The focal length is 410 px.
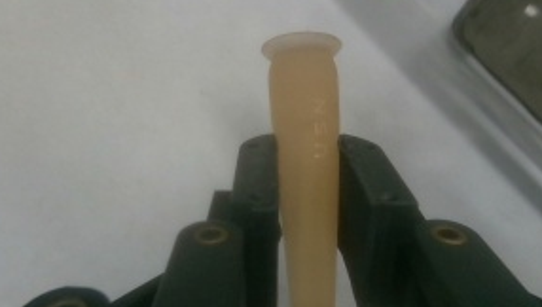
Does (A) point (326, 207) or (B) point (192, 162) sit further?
(B) point (192, 162)

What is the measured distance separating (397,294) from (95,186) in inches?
4.37

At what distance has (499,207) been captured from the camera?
14.2 centimetres

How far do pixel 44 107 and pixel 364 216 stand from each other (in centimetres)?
13.2

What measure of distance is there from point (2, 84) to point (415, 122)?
6.17 inches

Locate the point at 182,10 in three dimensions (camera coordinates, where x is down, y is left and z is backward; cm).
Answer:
(-5.7, 3.5, -16.3)

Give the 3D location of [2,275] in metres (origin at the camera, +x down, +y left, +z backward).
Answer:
(0.041, 0.090, -0.139)

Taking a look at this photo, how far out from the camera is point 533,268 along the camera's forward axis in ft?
0.45

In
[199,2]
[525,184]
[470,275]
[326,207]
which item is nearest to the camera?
[470,275]

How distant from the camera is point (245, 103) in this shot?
153mm

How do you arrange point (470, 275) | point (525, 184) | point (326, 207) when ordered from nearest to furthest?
point (470, 275) < point (326, 207) < point (525, 184)

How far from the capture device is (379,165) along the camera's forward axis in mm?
83

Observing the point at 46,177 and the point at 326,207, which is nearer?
the point at 326,207

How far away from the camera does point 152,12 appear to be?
16.3 cm

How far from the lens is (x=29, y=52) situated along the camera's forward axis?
0.523 ft

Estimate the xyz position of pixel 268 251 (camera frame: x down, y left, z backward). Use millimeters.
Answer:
(17, 0, -72)

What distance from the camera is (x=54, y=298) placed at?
0.194 ft

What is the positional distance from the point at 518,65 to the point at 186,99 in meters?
0.12

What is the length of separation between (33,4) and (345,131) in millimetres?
136

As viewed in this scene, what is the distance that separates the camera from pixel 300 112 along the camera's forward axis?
0.09 metres

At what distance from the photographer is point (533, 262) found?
0.14 m

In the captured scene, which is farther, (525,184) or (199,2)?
(199,2)

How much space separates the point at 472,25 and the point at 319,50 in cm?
8.5
